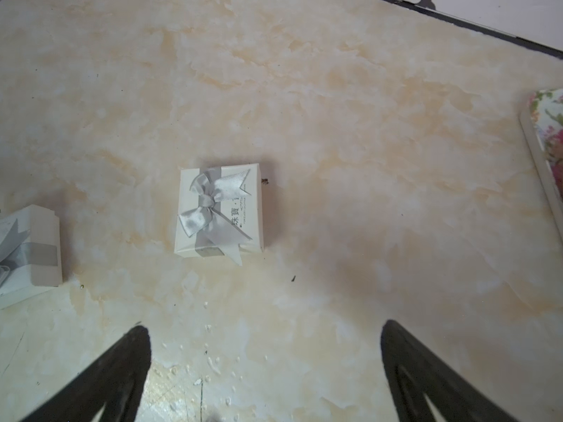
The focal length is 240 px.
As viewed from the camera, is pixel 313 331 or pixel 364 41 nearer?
pixel 313 331

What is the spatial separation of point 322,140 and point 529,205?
203 millimetres

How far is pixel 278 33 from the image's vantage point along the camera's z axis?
30.9 centimetres

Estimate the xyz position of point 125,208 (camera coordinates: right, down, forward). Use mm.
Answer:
(-169, -3, 245)

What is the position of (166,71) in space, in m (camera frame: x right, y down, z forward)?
(-0.151, -0.171, 0.295)

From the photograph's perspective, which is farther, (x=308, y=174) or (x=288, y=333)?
(x=308, y=174)

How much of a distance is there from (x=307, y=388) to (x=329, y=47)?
1.145 ft

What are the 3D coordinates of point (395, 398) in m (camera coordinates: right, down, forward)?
(0.042, 0.065, 0.094)

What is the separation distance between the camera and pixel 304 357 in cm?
20.8

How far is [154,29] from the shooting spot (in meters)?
0.32

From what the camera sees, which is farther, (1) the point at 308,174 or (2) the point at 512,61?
(2) the point at 512,61

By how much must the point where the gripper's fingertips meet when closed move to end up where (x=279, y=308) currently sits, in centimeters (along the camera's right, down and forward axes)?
(0.4, 3.5, 12.2)

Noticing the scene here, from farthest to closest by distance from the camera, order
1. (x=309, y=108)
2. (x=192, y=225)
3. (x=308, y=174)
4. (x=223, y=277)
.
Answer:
(x=309, y=108), (x=308, y=174), (x=223, y=277), (x=192, y=225)

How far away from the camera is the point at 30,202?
248mm

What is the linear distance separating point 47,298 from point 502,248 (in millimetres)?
436

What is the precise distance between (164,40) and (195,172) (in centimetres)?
22.3

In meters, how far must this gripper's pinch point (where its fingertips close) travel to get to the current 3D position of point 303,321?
0.13

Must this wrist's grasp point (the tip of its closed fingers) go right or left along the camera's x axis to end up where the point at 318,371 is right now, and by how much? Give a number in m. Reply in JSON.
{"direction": "right", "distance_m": 0.036}

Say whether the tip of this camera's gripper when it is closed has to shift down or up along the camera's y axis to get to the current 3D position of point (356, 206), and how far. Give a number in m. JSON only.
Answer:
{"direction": "up", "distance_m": 0.053}

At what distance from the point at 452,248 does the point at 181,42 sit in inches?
15.48

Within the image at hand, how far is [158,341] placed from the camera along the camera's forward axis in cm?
21.1

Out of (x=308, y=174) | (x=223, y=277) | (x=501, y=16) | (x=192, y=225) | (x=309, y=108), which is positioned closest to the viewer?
(x=192, y=225)

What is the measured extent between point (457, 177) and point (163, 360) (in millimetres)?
326

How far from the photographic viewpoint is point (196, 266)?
229 mm

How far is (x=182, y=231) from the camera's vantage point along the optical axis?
0.668 feet

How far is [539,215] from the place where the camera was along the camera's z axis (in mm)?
240

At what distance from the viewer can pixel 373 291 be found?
0.729ft
